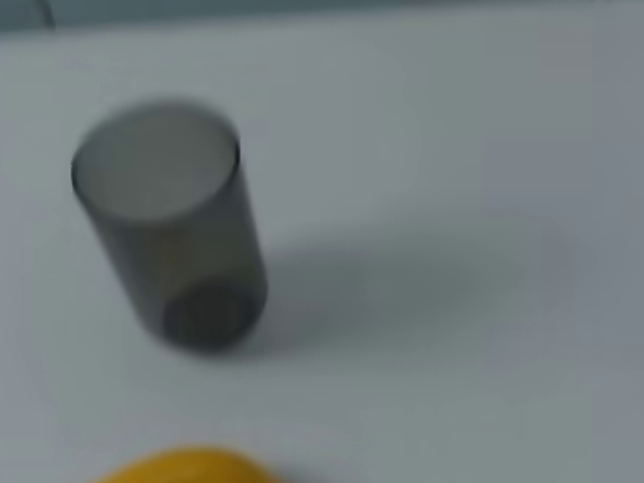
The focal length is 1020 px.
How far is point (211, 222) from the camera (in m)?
0.411
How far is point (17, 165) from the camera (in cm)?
56.4
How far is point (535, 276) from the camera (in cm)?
50.3
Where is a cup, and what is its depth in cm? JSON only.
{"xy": [170, 224], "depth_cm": 40.1}
